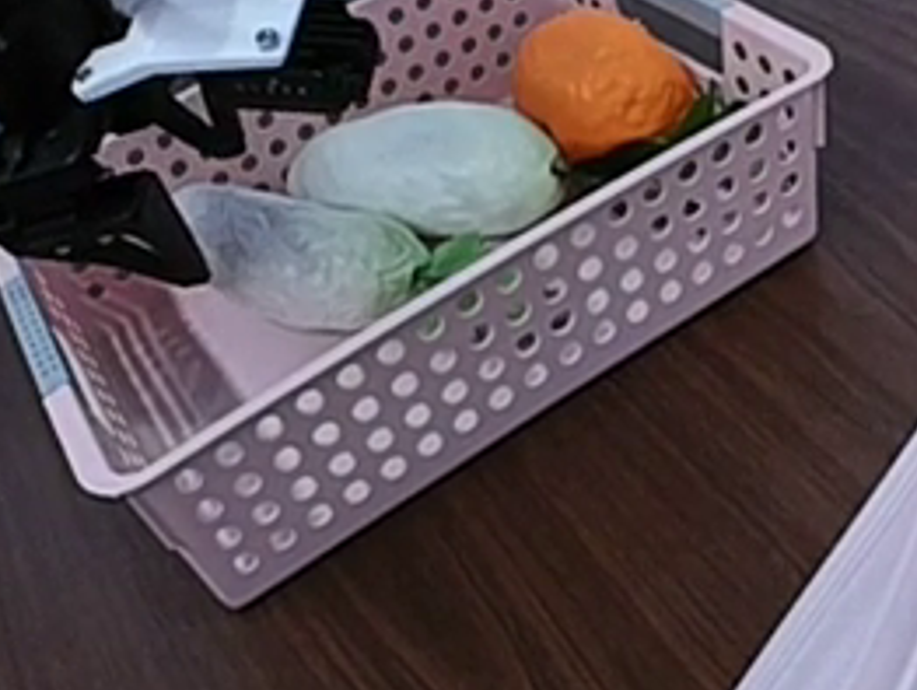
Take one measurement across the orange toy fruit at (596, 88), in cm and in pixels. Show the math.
Actual span ≈ 5.7 cm
Edges: (550, 135), (649, 36)
Span in pixels = √((649 − 550)² + (135 − 36)²) = 140 px
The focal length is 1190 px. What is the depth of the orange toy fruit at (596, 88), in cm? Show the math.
Distance from the camera = focal length × actual span ÷ span in pixels = 1190 × 5.7 ÷ 140 = 48.5 cm
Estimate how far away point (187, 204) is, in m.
0.467
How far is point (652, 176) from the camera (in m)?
0.386
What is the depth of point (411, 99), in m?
0.541
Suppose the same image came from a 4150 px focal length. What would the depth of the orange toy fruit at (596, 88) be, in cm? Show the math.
Distance from the camera = focal length × actual span ÷ span in pixels = 4150 × 5.7 ÷ 140 = 169.0 cm
